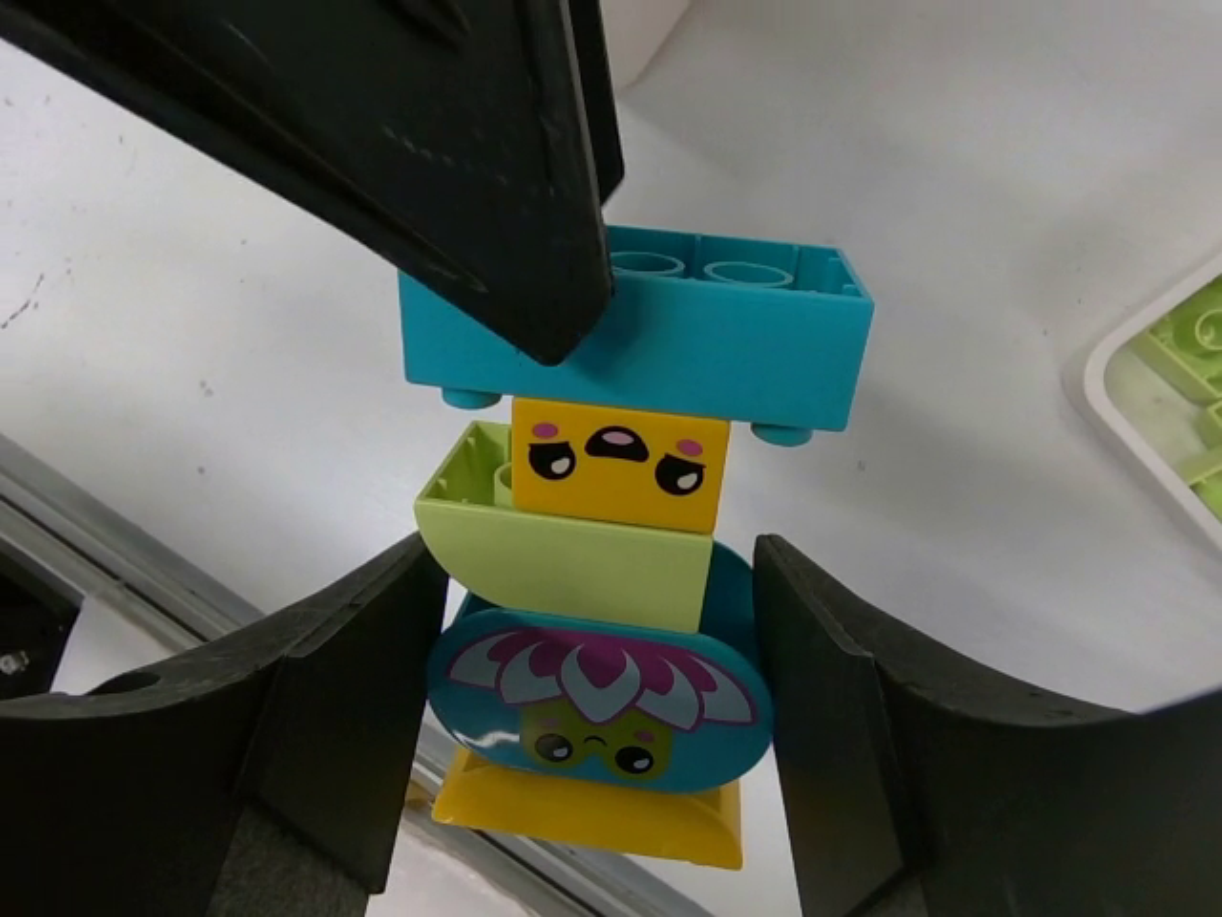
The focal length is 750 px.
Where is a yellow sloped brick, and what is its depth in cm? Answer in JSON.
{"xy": [594, 824], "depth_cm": 14.5}
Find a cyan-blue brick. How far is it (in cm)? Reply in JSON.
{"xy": [659, 335], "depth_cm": 10.3}
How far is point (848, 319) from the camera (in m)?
0.099
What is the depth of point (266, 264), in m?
0.350
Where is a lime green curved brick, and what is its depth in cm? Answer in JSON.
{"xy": [575, 562], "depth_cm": 12.0}
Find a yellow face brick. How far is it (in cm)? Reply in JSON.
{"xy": [621, 461], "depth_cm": 11.2}
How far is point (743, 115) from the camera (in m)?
0.290
